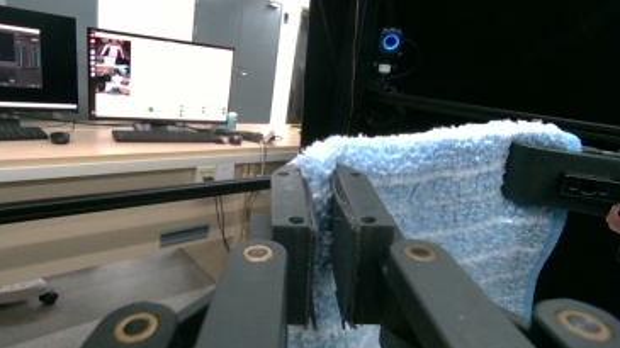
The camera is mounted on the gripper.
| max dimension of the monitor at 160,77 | 0.60m |
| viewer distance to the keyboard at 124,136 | 1.42m |
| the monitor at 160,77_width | 0.37m |
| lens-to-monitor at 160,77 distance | 1.58m |
